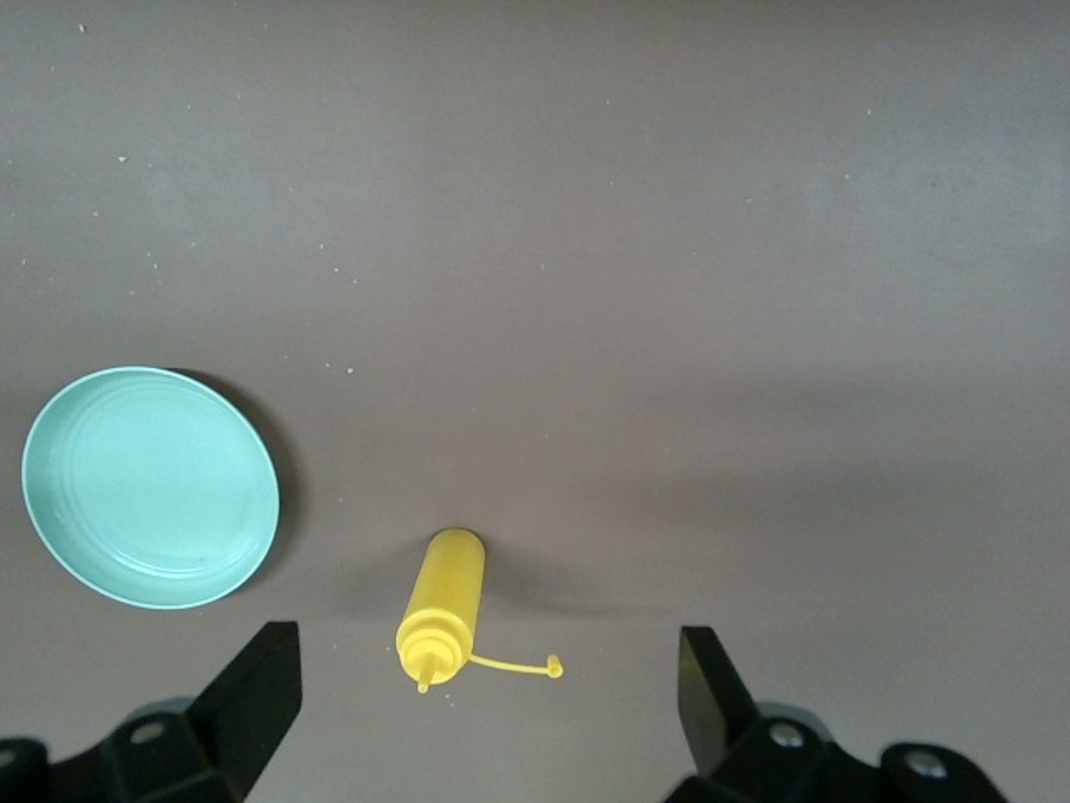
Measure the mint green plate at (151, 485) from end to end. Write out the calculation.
Real size: about 19.9 cm
Edge pixels: (32, 428), (268, 546)
Size in the image = sqrt((268 - 32)^2 + (546 - 428)^2) = 264 px
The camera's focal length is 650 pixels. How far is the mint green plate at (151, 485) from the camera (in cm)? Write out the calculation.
Depth = focal length * real size / size in the image = 650 * 19.9 / 264 = 49.0 cm
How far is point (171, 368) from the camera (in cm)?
50.6
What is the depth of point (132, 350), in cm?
50.3
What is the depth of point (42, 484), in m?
0.506
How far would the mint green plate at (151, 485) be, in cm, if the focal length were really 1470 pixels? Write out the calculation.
Depth = focal length * real size / size in the image = 1470 * 19.9 / 264 = 110.8 cm
